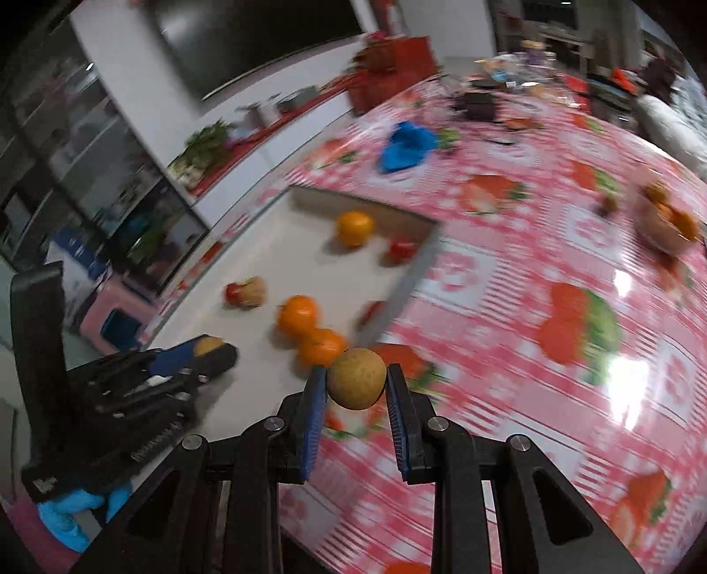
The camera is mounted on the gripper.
[request] Estimate depth: point <291, 478>. Give it in inches.
[reply] 2.4
[request] From the camera, how far is point <295, 339>, in inches?
[reply] 8.2
[request] Is point <458, 256> nearer to the camera than point <433, 112>, or the other way round?
[reply] point <458, 256>
[request] Point <338, 410> or point <487, 255>: which one is farther away from the camera?
[reply] point <487, 255>
[request] Please tell me the depth of point <478, 230> as seen from the camera. Give it in inches.
[reply] 9.4
